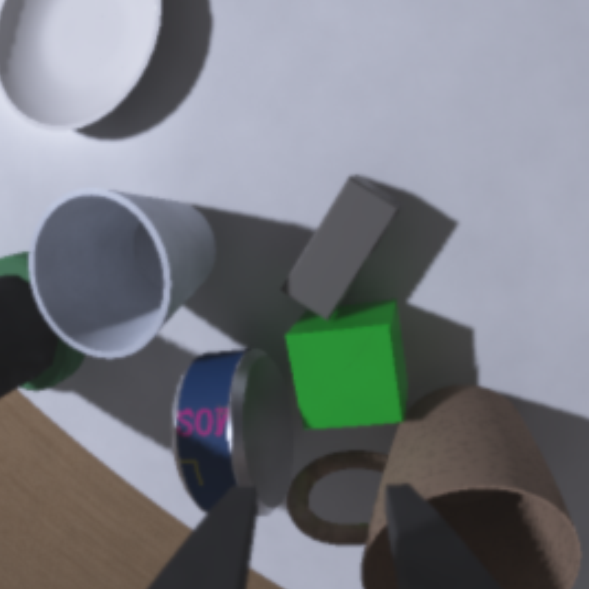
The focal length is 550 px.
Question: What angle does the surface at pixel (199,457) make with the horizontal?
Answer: 12°

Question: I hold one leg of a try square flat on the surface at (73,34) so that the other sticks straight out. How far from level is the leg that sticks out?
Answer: 90°

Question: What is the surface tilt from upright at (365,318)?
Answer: 1°

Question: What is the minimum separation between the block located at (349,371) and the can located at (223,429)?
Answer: 18 mm

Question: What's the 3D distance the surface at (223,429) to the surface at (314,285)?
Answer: 77 mm

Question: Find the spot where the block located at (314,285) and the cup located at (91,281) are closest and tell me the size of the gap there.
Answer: 41 mm

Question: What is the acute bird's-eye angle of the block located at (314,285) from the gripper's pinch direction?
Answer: 58°

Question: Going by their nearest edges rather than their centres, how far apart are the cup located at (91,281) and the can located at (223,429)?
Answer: 23 mm

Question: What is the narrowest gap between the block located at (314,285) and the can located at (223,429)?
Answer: 33 mm

